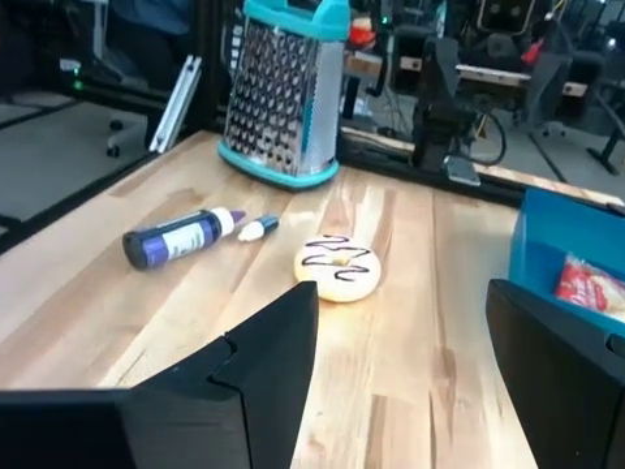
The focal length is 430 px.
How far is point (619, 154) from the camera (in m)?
4.485
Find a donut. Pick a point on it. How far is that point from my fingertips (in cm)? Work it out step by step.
Where the fingertips would meet: pixel (413, 303), depth ≈ 10.9 cm
Donut: pixel (336, 262), depth ≈ 39.1 cm
Ahead = object depth - fingertip depth = 39.1 - 10.9 = 28.2 cm
Right of the fingertips ≈ -4.4 cm
Down from the fingertips ≈ 1.0 cm
Total distance = √(ahead² + right² + down²) = √(28.2² + (-4.4)² + 1.0²) = 28.6 cm
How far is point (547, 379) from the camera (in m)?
0.078
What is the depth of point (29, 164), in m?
2.045
